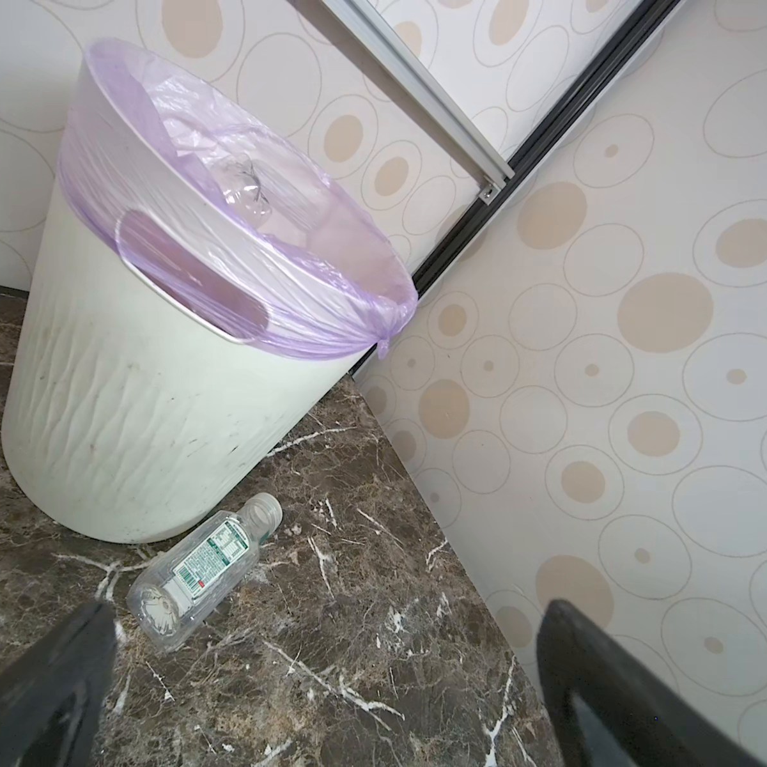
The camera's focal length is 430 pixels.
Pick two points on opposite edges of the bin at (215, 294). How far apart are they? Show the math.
Physical size ~ 34.7 cm
Opposite edges: (2, 431), (289, 144)
Size in pixels = sqrt((289 - 2)**2 + (431 - 144)**2) = 406 px
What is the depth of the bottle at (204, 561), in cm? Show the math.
Physical size ~ 5.6 cm
Opposite edges: (182, 540), (233, 588)
Size in pixels = sqrt((233 - 182)**2 + (588 - 540)**2) = 70 px
Distance = focal length * physical size / size in pixels = 430 * 5.6 / 70 = 34.4 cm
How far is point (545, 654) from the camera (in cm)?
9.2
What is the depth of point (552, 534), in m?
0.668
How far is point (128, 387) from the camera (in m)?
0.266
